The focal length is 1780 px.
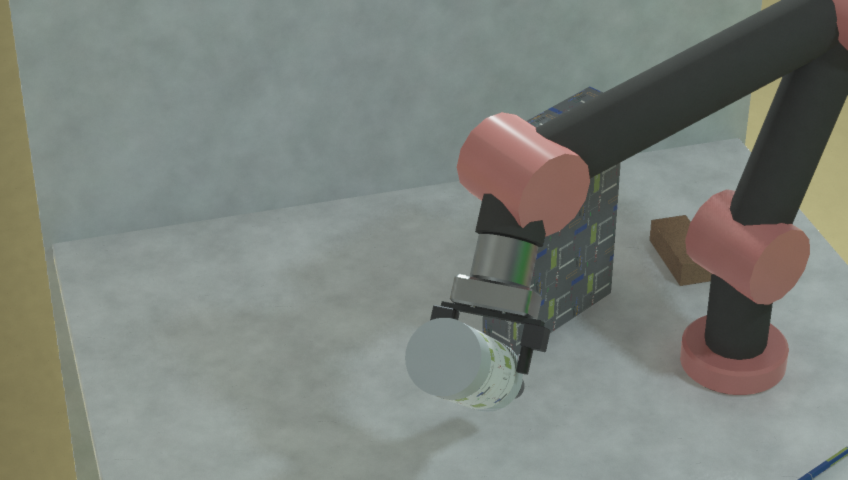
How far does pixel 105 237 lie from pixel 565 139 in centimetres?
77.7

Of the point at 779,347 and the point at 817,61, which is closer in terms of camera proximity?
the point at 817,61

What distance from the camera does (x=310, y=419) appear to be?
2.058m

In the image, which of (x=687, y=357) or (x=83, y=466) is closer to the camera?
(x=687, y=357)

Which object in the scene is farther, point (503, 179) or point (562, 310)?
point (562, 310)

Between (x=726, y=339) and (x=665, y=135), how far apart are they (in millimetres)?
314

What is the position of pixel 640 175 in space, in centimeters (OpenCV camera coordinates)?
(30.4, -9.1, 250.2)

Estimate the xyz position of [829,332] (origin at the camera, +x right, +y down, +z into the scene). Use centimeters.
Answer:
(50.1, 11.4, 219.8)

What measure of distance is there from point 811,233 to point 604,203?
0.369m

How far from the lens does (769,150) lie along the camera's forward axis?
1.985 metres

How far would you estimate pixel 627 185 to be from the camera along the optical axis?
2.480 metres

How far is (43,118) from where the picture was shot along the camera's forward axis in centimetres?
225.4

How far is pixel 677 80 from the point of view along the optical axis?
1.878 meters

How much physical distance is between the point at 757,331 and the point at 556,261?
0.252 metres

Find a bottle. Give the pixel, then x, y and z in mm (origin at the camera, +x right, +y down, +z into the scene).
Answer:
[463,365], at (38, 120, 1706)

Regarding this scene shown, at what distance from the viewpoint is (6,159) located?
3913 millimetres

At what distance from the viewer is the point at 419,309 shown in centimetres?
223.7

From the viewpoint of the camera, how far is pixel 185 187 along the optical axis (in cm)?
236.9
